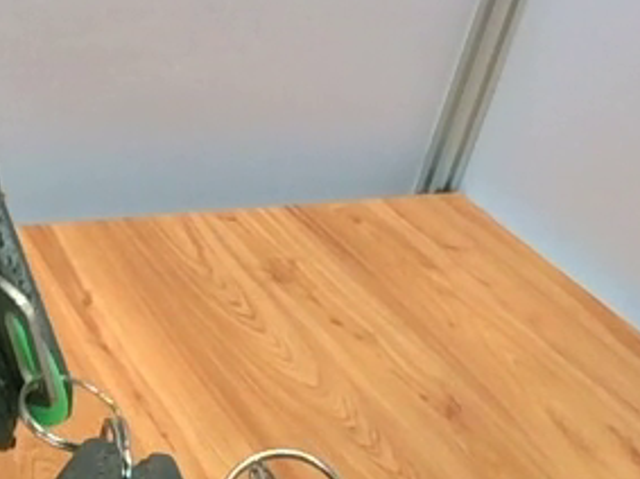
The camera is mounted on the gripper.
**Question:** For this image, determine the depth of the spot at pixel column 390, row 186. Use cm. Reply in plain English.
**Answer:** Roughly 104.4cm from the viewpoint.

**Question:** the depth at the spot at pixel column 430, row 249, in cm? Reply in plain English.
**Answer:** 89.2cm, roughly.

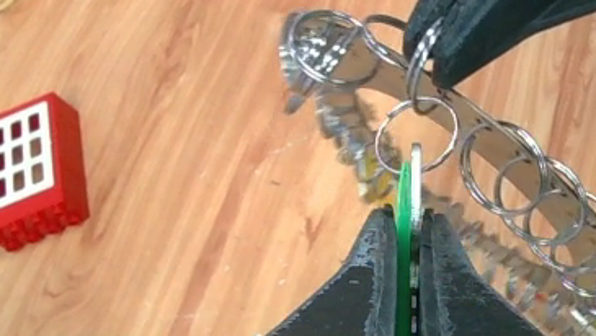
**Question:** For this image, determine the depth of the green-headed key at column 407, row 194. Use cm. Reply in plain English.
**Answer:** Roughly 13.5cm from the viewpoint.

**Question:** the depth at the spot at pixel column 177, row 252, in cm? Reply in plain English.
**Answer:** 49.2cm, roughly.

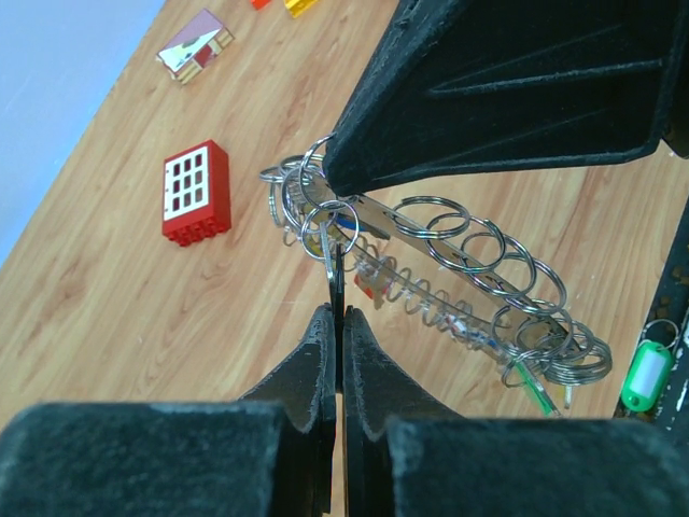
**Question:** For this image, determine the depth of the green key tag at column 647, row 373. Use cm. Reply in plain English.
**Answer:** Roughly 30.4cm from the viewpoint.

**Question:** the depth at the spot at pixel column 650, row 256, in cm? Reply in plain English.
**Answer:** 32.3cm, roughly.

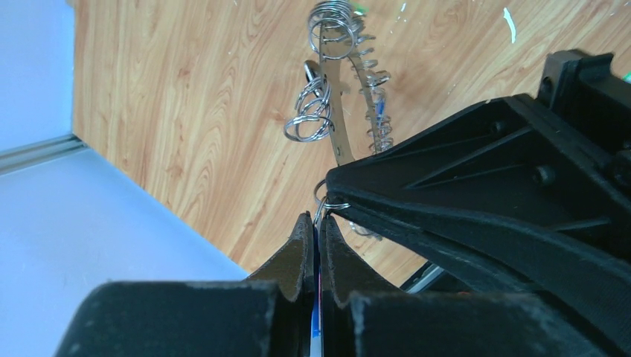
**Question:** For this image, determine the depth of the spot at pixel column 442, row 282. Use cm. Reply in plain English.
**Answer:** Roughly 44.6cm from the viewpoint.

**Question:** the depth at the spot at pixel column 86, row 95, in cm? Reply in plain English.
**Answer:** 61.3cm, roughly.

